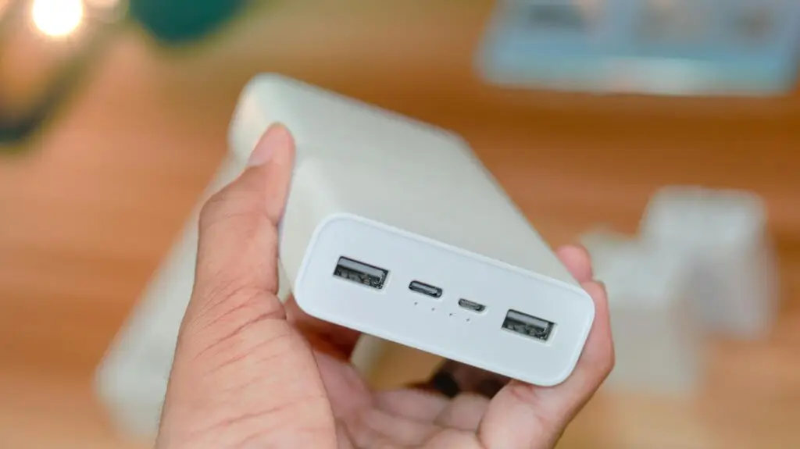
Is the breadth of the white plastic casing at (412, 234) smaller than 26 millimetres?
no

